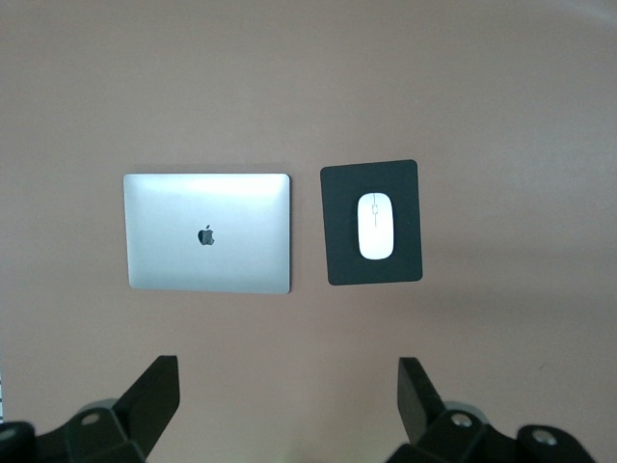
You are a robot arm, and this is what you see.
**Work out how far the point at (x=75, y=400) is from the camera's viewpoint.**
738 mm

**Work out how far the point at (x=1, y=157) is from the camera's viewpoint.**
695 mm

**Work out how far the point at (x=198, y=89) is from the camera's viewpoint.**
647 mm

